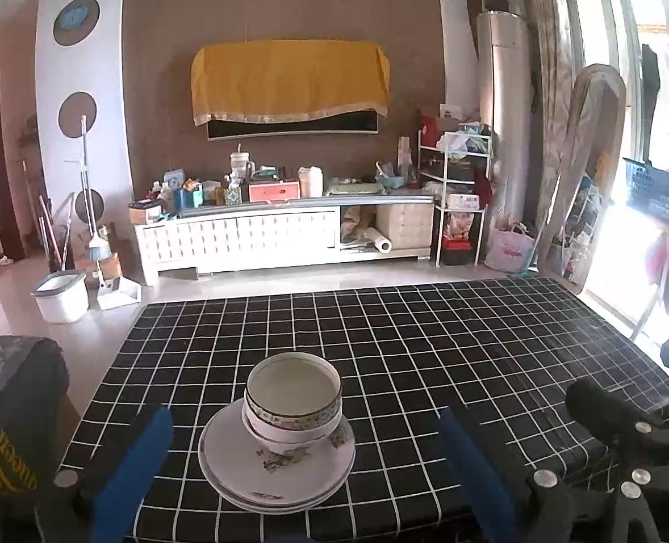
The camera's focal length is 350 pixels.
- range delta the surface at 387,119 minus the surface at 580,333 (centimeters): 146
- point-to-point distance the surface at 580,333–the surface at 22,342 (centimeters): 136
- proximity winner the surface at 22,342 vs the surface at 309,221: surface at 22,342
- measured depth of the surface at 60,308 (centimeters): 140
- distance camera to the surface at 52,400 (centimeters): 59
- the surface at 465,49 depth value (centimeters): 198
- est. distance the surface at 465,49 to the surface at 52,400 (centimeters): 286
